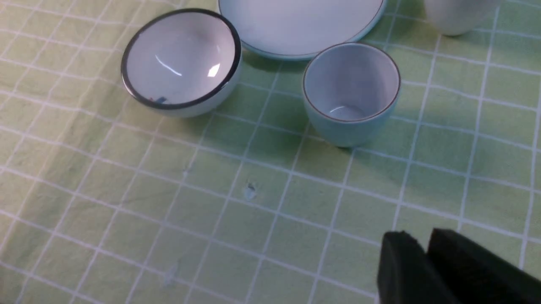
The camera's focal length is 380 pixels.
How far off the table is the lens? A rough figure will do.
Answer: Around 32 cm.
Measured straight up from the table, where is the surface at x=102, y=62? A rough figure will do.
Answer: Around 0 cm.
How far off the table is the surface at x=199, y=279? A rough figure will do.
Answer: Around 0 cm.
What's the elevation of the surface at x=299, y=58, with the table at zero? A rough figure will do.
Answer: Around 2 cm.
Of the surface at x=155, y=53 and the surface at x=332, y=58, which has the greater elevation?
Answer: The surface at x=332, y=58.
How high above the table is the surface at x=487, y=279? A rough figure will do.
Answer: Around 23 cm.
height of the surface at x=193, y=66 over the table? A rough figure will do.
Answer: Around 2 cm.
